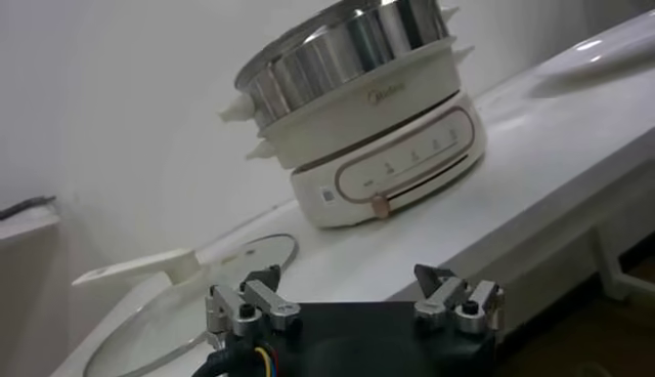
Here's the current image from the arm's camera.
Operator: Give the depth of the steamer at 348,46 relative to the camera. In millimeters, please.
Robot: 344 mm.
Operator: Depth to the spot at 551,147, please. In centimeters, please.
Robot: 34.9 cm.
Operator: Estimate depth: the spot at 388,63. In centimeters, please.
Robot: 34.7 cm.
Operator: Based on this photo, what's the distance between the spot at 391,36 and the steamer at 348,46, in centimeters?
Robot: 4.6 cm.
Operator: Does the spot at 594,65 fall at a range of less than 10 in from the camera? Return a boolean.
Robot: False
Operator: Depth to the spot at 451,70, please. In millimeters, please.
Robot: 402 mm.
